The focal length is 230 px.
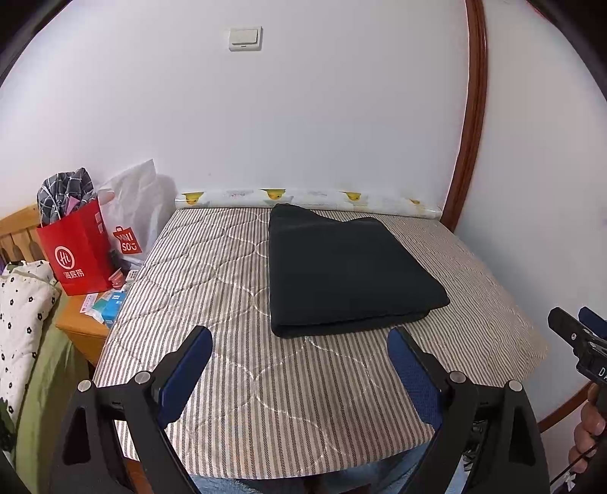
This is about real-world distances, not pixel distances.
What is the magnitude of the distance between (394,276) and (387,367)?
0.477 feet

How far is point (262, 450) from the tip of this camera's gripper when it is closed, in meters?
0.180

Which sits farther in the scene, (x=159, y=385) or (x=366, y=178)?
(x=366, y=178)

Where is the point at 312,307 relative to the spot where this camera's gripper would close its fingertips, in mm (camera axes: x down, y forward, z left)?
(23, 176, -15)

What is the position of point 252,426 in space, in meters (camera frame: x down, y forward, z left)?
(0.182, 0.212, 0.054)

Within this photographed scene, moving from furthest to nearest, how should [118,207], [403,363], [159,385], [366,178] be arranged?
[366,178]
[118,207]
[403,363]
[159,385]

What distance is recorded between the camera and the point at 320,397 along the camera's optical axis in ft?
0.827

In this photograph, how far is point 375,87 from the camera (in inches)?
20.60

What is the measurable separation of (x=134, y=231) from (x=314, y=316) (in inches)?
22.47

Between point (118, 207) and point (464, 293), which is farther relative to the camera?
point (118, 207)

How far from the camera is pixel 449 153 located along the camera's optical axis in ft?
2.194

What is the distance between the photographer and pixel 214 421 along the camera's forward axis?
209 mm

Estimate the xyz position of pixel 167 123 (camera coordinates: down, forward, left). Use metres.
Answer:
(-0.407, 0.506, 0.385)

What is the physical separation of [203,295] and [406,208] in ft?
2.217

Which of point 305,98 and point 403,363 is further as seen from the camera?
point 305,98

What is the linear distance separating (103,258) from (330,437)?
73.6 centimetres

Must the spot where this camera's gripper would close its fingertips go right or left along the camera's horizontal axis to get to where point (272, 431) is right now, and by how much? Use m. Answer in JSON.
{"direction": "left", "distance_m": 0.030}

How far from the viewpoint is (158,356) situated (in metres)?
0.264

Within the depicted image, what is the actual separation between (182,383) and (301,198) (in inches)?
25.03

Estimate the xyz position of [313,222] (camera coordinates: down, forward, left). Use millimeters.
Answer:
(-89, 499, -29)

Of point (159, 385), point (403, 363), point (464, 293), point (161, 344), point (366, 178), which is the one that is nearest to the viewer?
point (159, 385)

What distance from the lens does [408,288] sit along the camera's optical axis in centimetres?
33.5

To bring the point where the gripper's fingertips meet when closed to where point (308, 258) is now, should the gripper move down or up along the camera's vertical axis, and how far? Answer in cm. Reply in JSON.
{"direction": "up", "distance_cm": 4.4}

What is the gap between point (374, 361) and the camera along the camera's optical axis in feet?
0.982

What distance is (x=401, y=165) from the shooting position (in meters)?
0.688

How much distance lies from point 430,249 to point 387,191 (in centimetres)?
26.8

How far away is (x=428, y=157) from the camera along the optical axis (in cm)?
67.3
